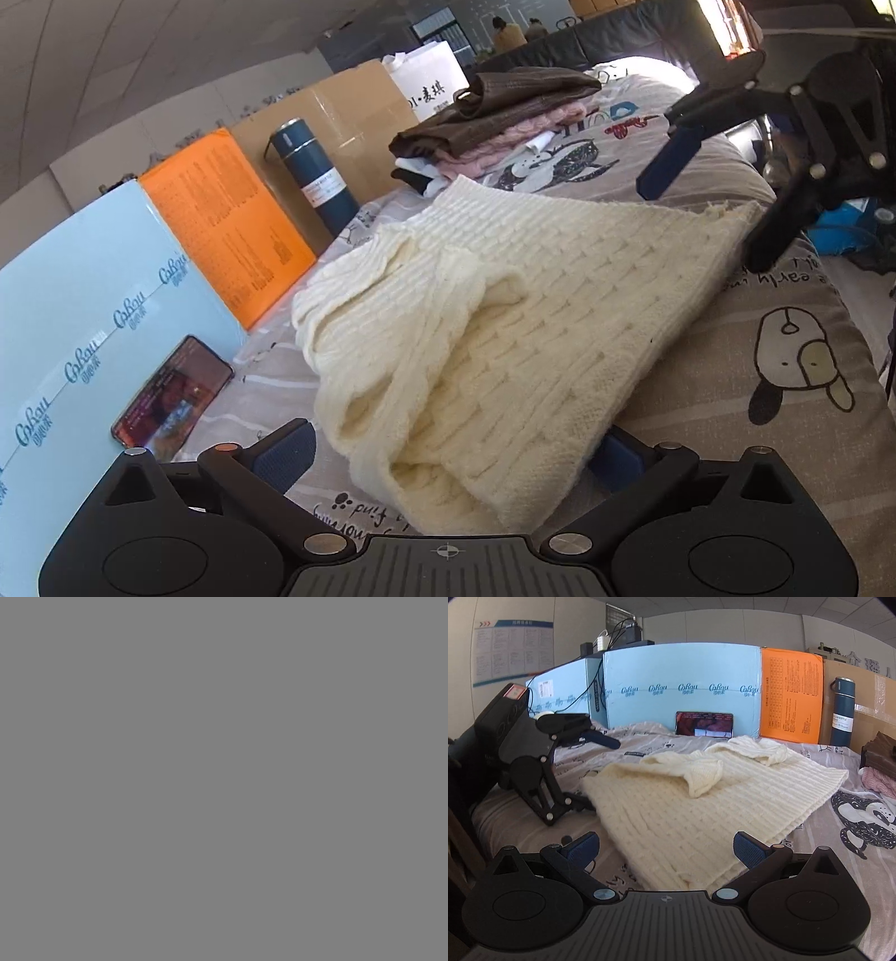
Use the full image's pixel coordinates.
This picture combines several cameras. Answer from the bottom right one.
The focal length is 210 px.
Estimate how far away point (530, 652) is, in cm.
174.9
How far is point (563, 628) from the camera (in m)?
2.053
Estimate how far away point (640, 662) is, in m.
0.524
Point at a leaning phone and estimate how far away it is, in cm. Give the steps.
Pixel: (704, 725)
Opposite edges: (675, 722), (733, 726)
Span in pixels = sqrt((733 - 675)**2 + (726 - 722)**2) = 58 px
True span ~ 16.0 cm
Distance from the camera = focal length * true span / span in pixels = 210 * 16.0 / 58 = 57.9 cm
